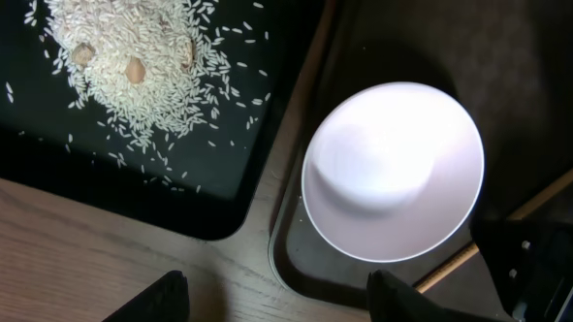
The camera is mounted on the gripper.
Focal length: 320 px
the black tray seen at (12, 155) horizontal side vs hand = Left
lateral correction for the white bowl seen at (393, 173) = 3.6 inches right
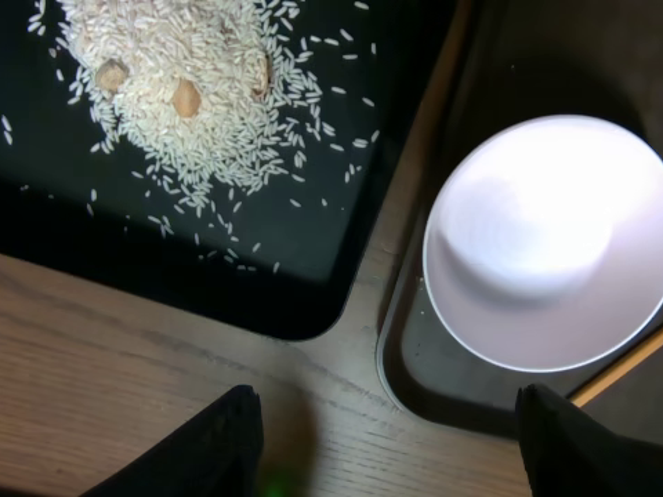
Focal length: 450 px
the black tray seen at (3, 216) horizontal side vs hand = Left
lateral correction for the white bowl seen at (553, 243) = 3.6 inches right
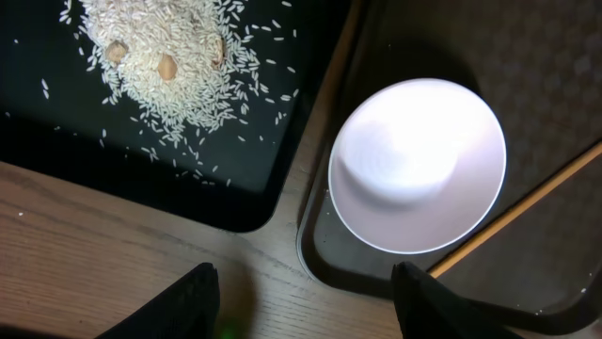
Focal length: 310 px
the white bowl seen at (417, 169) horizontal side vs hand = Right
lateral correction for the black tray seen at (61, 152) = 7.3 inches left
